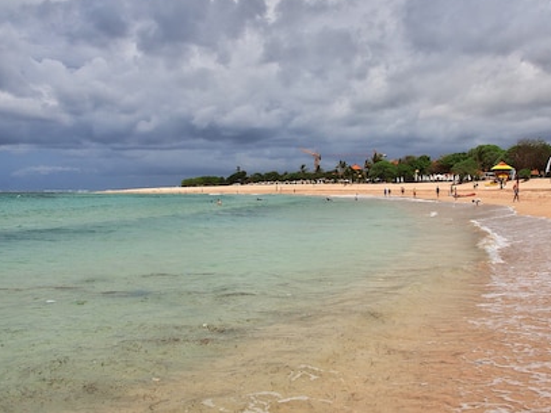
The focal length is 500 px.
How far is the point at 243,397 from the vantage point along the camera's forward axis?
16.5 feet

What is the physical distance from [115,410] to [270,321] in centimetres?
337

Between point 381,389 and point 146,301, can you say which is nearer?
point 381,389

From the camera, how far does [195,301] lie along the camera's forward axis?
9808 mm

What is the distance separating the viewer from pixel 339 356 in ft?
19.8

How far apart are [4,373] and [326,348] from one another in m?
3.81

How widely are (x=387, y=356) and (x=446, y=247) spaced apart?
38.3 ft

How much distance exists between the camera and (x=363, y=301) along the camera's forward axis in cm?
904

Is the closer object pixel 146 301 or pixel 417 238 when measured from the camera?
pixel 146 301

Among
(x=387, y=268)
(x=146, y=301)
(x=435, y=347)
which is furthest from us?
(x=387, y=268)

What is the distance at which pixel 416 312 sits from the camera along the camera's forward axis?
8002 mm

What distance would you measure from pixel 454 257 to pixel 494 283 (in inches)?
160

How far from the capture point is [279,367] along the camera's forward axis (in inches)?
229

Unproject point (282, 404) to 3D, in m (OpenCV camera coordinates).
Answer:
(0.08, 1.88, 4.78)

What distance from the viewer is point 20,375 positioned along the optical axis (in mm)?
6072

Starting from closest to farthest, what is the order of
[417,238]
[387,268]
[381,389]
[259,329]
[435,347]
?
[381,389]
[435,347]
[259,329]
[387,268]
[417,238]

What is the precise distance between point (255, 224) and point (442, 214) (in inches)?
575

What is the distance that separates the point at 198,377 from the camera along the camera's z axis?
5697mm

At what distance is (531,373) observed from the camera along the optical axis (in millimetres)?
4946

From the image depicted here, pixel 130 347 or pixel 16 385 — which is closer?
pixel 16 385

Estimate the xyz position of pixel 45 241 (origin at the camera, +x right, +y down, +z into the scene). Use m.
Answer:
(-10.24, 1.58, 23.54)

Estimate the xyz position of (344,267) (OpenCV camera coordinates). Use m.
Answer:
(1.84, 1.61, 13.06)

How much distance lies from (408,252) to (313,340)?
9600 millimetres
